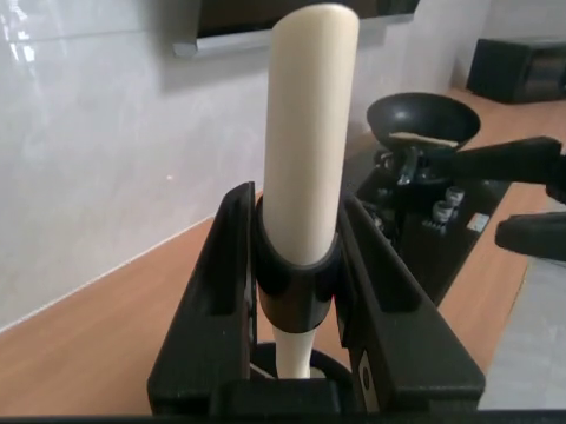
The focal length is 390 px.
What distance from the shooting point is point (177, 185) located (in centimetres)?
78.0

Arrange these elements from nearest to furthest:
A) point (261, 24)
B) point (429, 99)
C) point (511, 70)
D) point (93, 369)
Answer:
1. point (93, 369)
2. point (261, 24)
3. point (429, 99)
4. point (511, 70)

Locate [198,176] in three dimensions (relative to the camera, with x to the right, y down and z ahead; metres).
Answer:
(-0.183, -0.079, 0.824)

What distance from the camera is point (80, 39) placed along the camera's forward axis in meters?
0.52

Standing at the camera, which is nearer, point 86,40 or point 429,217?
point 86,40

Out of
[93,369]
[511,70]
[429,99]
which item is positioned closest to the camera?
[93,369]

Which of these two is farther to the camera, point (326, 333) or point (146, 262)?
point (146, 262)

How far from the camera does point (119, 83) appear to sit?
592 millimetres

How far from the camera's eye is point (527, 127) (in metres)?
1.12

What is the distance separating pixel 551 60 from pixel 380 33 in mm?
639

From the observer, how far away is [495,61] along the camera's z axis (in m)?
1.32

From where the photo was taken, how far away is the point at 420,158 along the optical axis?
78.3 centimetres

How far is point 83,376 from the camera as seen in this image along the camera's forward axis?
49.3cm

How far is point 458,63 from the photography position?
1492 millimetres

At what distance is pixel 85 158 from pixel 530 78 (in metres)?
1.33

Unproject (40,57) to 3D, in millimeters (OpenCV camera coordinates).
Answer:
(-321, -206, 486)

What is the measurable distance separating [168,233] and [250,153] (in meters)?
0.29

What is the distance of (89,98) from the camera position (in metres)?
0.56

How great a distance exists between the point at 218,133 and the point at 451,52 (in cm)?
102.6

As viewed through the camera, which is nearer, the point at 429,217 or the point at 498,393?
the point at 429,217

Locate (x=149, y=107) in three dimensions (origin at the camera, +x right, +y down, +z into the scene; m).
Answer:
(-0.233, -0.183, 0.655)

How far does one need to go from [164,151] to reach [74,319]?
334mm

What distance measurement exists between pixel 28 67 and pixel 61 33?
0.215ft
